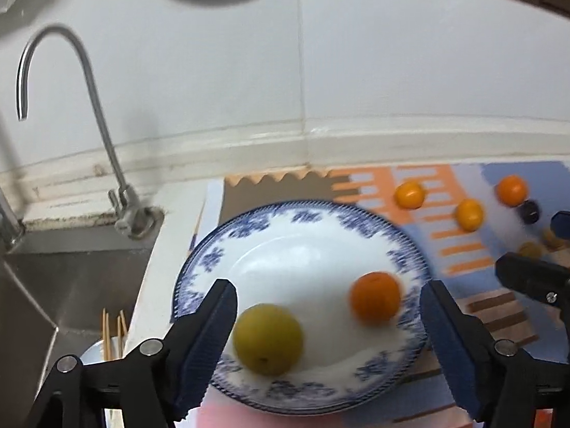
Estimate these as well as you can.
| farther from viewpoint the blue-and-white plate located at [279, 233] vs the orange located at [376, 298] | blue-and-white plate |
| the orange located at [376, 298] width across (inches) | 1.5 |
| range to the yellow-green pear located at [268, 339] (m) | 0.183 |
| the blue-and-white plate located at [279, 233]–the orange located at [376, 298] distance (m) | 0.128 |
